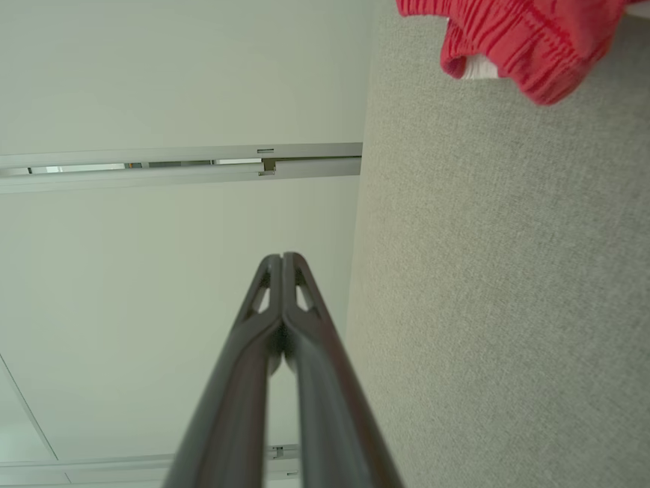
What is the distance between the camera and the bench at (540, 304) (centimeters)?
20 centimeters or so.
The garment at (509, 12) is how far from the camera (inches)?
I'd say 5 inches.
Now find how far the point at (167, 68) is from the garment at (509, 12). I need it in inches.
Around 27 inches, point to point.
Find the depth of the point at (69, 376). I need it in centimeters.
96 centimeters.
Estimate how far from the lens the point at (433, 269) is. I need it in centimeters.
29 centimeters, roughly.
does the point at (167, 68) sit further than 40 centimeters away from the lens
yes
